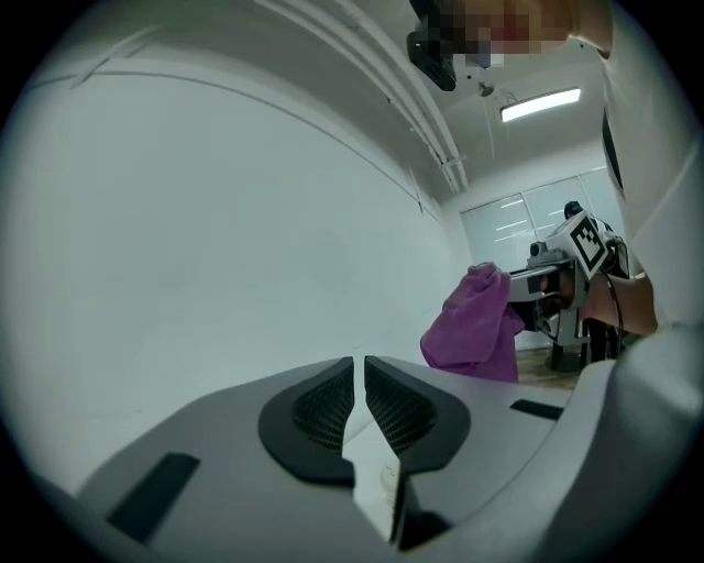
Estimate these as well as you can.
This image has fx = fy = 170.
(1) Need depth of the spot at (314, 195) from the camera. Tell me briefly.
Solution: Close to 2.0 feet.
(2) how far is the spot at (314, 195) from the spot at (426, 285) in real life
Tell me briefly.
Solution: 3.4 feet
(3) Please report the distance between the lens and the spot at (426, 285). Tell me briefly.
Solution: The camera is 4.1 feet from the spot at (426, 285).
